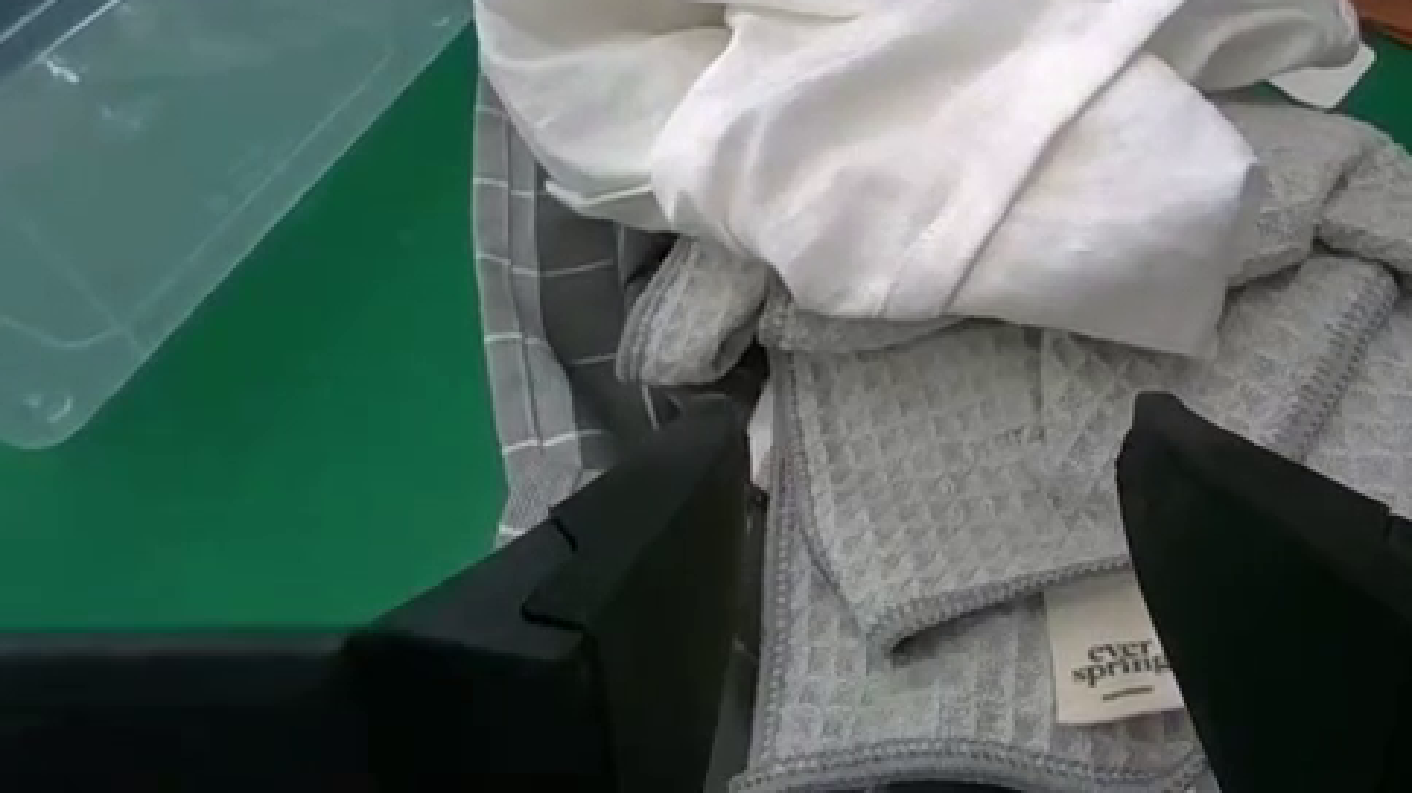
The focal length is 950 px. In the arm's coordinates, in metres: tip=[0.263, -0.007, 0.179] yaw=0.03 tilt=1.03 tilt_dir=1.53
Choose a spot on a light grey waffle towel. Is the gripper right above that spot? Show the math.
Light grey waffle towel: at (1381, 371)
Spot straight below the gripper: (845, 682)
Error right in the picture ~ 0.101 m
Error up in the picture ~ 0.048 m
Picture right, in the arm's axes = (cos(yaw), sin(yaw)) = (cos(0.03), sin(0.03)) = (1.000, 0.030)
Picture up, in the arm's axes = (-sin(yaw), cos(yaw)) = (-0.030, 1.000)
Move = error right * picture right + error up * picture up = 0.101 * (1.000, 0.030) + 0.048 * (-0.030, 1.000) = (0.100, 0.051) m
Goal = tip + move = (0.263, -0.007) + (0.100, 0.051) = (0.363, 0.044) m
Distance to move = sqrt(0.100**2 + 0.051**2) = 0.112 m
Lined up (within 0.02 m)? 0.112 >= 0.02, so no
